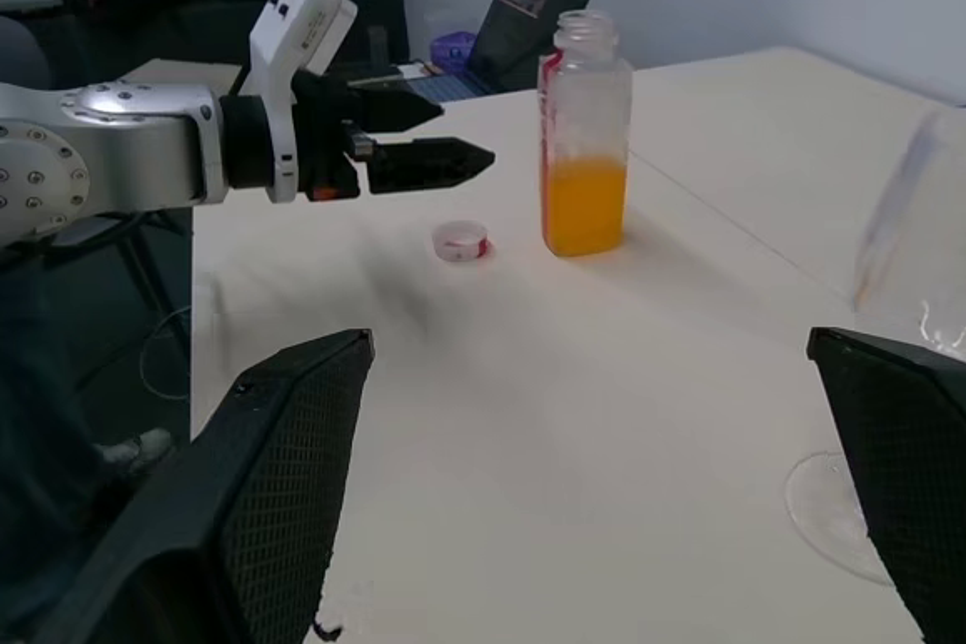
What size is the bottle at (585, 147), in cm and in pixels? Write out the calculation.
Physical span ~ 15.9 cm
Opposite edges: (585, 10), (585, 254)
Span in pixels = 254 - 10 = 244 px
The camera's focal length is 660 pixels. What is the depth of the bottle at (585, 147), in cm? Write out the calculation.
Depth = focal length * physical span / span in pixels = 660 * 15.9 / 244 = 43.0 cm
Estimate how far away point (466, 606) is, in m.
0.26
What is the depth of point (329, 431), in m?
0.08
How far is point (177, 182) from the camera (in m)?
0.32
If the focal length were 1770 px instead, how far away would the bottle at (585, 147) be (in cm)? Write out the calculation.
Depth = focal length * physical span / span in pixels = 1770 * 15.9 / 244 = 115.3 cm
